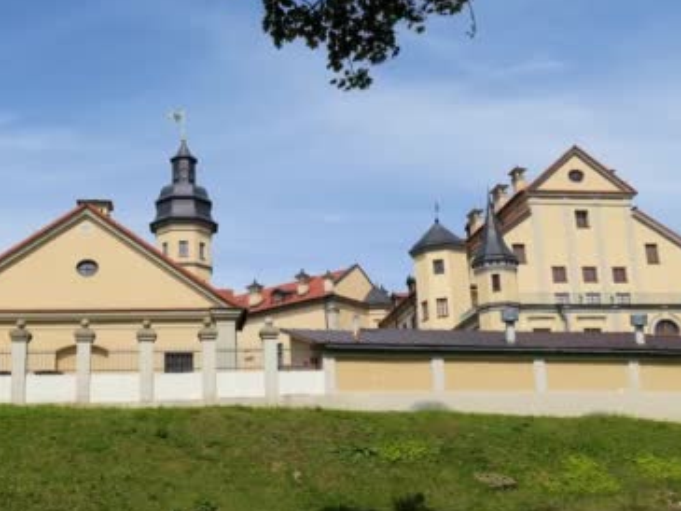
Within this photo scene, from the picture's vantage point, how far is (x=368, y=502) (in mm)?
17713

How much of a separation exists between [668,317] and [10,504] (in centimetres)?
3873

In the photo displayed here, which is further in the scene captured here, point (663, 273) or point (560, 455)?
point (663, 273)

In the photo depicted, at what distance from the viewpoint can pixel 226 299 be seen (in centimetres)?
3353

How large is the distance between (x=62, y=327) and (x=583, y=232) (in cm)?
3002

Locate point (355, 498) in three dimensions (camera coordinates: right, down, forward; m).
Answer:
(0.30, 4.86, 17.89)

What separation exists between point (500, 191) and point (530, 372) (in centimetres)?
2744

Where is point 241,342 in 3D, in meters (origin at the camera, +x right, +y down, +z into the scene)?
(-5.62, 4.93, 50.87)

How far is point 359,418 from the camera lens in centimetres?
2435

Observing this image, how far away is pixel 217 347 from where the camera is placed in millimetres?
29540

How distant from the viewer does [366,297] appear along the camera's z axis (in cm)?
6743

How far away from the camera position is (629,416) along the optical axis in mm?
28794

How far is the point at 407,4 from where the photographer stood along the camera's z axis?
1048 centimetres

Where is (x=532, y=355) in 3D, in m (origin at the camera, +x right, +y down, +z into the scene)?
(6.25, 3.25, 29.50)

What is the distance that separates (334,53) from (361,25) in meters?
0.44

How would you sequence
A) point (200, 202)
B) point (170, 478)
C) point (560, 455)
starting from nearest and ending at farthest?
point (170, 478), point (560, 455), point (200, 202)

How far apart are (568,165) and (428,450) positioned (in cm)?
3370

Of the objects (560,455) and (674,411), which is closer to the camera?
(560,455)

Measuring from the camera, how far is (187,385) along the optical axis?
26659 mm

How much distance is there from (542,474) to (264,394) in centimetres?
941

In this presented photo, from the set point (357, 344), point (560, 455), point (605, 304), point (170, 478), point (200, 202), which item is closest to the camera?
point (170, 478)

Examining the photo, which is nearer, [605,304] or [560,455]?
[560,455]

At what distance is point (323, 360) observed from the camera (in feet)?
90.8
